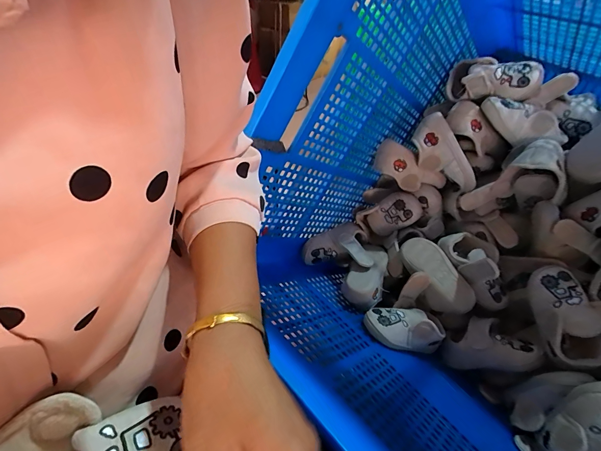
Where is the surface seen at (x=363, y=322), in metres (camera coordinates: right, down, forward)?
(0.111, 0.170, 0.548)

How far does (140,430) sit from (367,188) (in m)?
0.557

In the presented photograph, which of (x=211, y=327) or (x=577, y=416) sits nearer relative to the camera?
(x=211, y=327)

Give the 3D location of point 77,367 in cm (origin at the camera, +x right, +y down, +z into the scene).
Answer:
(-14.8, 9.4, 20.8)

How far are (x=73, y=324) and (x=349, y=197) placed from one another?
533mm

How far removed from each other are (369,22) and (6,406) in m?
0.508

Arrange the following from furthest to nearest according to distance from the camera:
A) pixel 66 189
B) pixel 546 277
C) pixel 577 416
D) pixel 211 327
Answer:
pixel 546 277 > pixel 577 416 > pixel 211 327 > pixel 66 189

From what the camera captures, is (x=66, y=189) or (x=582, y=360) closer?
(x=66, y=189)

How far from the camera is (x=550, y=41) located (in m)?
0.592

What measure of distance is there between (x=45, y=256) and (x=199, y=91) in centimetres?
13.0

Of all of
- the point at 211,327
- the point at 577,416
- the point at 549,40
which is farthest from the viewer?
the point at 549,40

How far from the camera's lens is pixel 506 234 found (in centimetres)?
56.3

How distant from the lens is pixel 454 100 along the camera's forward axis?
57.2 cm

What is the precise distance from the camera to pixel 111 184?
0.521 ft

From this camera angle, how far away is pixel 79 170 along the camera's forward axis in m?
0.149

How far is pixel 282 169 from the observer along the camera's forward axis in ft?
1.553

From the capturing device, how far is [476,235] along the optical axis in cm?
58.8

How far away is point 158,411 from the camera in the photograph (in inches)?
8.97

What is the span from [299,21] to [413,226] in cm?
42.7

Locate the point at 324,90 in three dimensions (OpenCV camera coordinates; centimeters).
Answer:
(3.4, -18.5, 43.0)

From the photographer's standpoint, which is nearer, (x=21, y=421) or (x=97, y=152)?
(x=97, y=152)

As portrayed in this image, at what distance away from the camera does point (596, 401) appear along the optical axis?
1.307ft

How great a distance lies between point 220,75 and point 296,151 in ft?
0.874
